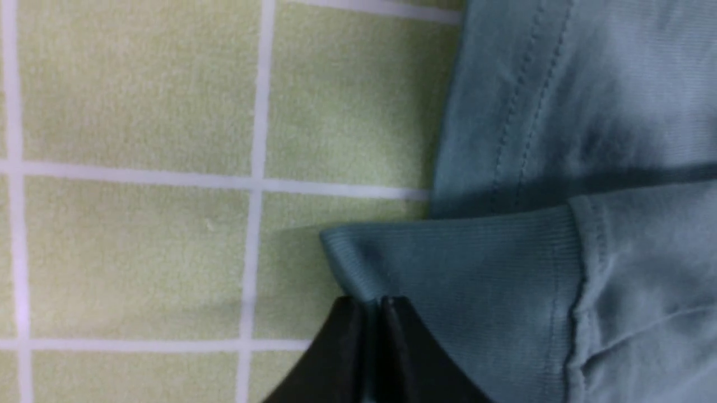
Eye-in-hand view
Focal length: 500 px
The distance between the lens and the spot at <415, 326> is 9.8cm.
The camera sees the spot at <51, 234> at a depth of 11.0cm.
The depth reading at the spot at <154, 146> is 11.0cm.
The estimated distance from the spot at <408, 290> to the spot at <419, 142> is 3.6cm.
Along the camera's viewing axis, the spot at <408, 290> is 12.3cm out.
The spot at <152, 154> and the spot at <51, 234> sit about 2.8cm from each other.
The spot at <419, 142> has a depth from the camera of 12.2cm.
